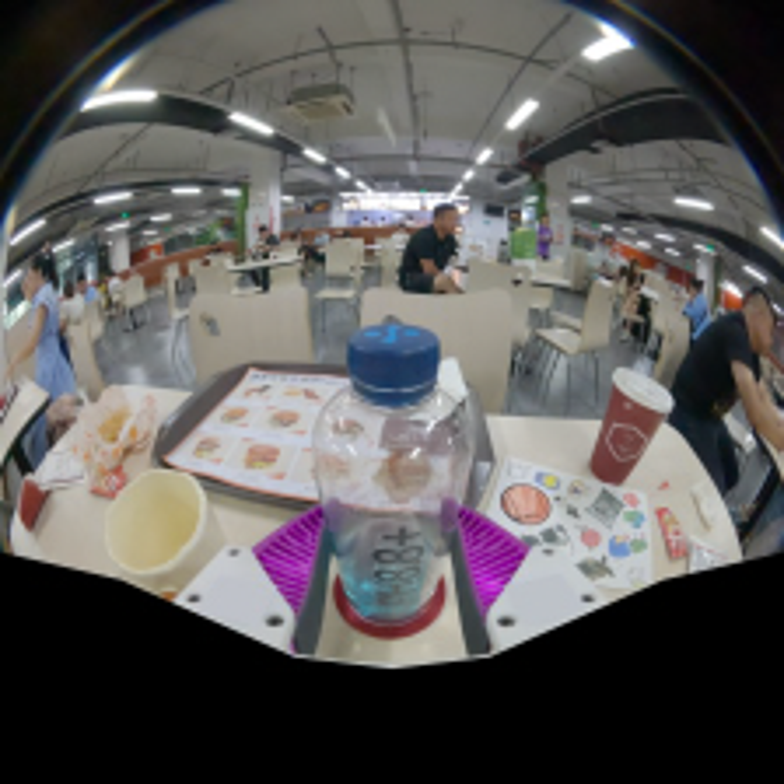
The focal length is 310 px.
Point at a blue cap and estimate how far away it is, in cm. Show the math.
Pixel: (393, 358)
Edge pixels: (348, 365), (435, 365)
Span in the image = 435 − 348 = 87 px
Actual span ≈ 2.5 cm
Distance from the camera = focal length × actual span / span in the image = 310 × 2.5 / 87 = 8.9 cm
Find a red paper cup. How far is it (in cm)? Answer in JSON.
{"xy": [631, 425], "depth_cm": 25.5}
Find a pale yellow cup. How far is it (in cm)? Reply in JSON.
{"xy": [152, 526], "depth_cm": 16.1}
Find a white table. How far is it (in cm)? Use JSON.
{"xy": [561, 449], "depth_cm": 36.2}
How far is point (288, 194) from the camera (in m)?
6.10
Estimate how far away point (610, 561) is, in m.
0.20
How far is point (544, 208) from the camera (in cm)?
495.9
